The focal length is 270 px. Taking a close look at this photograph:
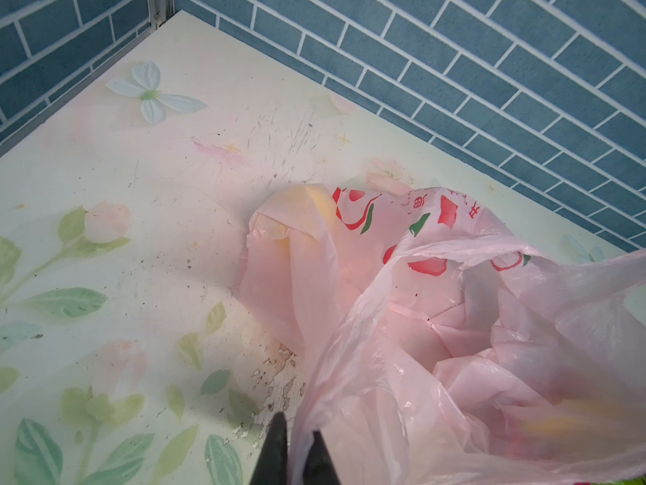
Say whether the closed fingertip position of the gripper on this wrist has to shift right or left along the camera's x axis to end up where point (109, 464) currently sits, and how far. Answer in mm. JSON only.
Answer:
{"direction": "left", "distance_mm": 140}

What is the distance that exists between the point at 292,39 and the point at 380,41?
0.156 meters

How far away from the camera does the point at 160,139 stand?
1.066 feet

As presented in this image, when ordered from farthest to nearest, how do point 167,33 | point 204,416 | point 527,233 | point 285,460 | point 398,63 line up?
1. point 527,233
2. point 398,63
3. point 167,33
4. point 204,416
5. point 285,460

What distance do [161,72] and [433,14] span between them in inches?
16.72

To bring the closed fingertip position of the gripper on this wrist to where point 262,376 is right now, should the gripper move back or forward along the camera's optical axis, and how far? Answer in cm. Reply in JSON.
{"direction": "forward", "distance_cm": 14.8}

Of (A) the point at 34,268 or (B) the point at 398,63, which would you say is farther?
(B) the point at 398,63

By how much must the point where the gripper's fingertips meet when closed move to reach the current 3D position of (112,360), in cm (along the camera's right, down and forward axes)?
(-15.9, 3.0, 10.6)

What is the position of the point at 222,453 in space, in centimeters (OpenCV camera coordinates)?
(-8.0, 15.7, 19.6)

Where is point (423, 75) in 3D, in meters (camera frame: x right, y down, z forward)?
(0.176, -0.277, 0.541)

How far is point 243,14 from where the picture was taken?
507 mm

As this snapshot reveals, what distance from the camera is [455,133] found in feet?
2.001

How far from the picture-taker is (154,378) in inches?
7.92

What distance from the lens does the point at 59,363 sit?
0.180m

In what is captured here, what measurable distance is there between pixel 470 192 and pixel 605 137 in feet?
0.811

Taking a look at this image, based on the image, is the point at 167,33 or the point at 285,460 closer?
the point at 285,460

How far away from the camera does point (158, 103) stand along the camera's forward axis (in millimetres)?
354

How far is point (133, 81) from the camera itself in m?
0.356

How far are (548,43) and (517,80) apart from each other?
51 mm

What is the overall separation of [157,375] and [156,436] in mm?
42

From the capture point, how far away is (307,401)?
85mm

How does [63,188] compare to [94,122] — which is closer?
[63,188]

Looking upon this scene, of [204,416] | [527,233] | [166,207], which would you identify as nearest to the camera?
[204,416]

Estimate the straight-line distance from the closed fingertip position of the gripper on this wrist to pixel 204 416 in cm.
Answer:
16.1

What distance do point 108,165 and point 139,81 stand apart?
0.486 ft

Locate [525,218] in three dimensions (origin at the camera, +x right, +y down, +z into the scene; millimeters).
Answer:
(396, -40, 599)

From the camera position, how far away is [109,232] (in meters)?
0.244
